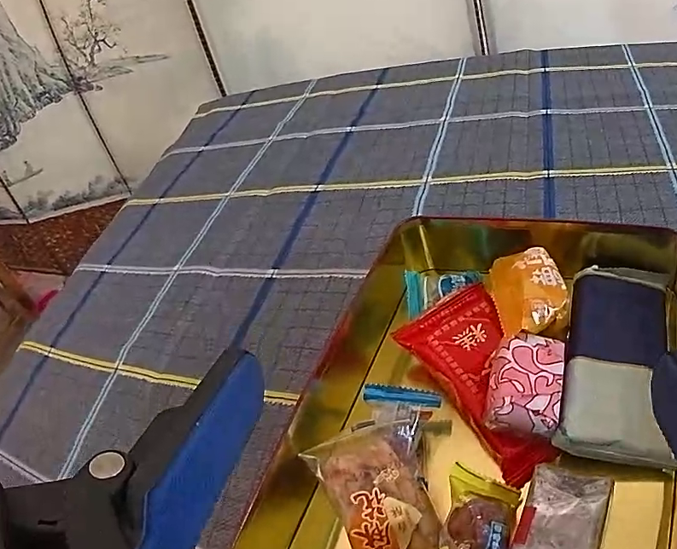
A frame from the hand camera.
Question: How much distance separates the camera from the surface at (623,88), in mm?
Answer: Its depth is about 463mm.

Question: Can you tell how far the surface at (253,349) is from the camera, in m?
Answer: Close to 0.36m.

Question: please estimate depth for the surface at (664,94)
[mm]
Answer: 435mm from the camera.

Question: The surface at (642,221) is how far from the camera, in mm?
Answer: I'd say 326mm.

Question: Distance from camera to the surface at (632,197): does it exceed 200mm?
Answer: Yes.

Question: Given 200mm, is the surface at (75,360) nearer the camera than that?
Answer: No.

